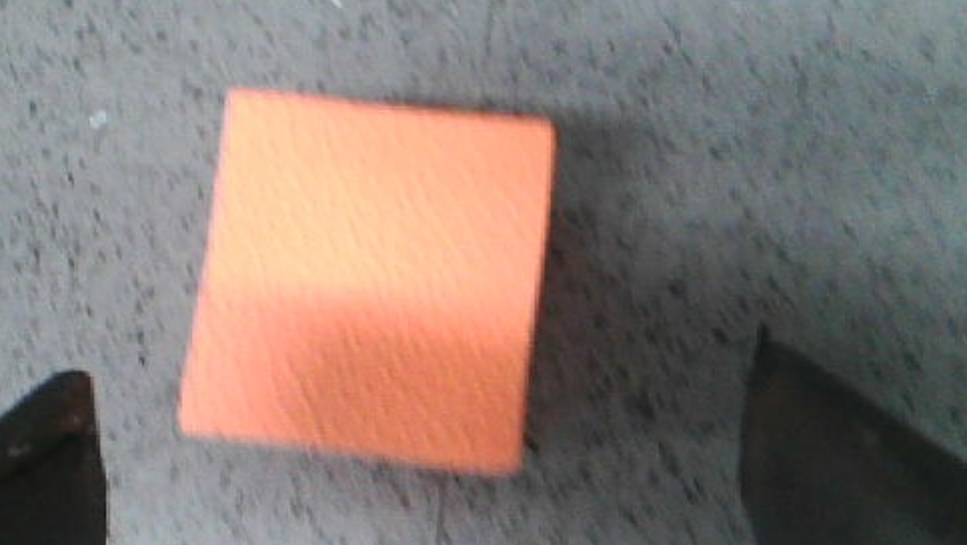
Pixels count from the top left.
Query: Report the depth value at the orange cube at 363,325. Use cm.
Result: About 17.2cm.
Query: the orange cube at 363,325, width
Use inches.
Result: About 2.3in.
